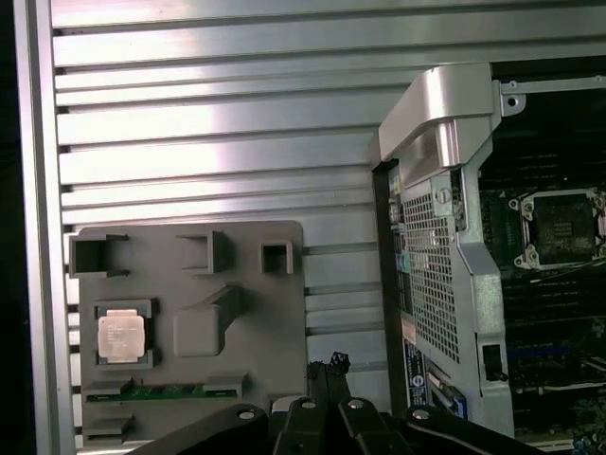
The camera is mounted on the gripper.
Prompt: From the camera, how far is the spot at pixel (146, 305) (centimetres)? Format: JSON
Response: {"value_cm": 35.3}

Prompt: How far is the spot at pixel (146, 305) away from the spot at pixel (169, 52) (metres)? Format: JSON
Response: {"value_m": 0.253}

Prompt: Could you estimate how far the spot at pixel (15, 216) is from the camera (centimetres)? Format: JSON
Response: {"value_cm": 119.4}

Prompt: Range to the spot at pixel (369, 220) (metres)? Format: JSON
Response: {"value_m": 0.376}

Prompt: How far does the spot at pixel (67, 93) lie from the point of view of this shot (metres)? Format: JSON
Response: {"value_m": 0.375}

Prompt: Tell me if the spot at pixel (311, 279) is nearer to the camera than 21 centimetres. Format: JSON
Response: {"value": false}

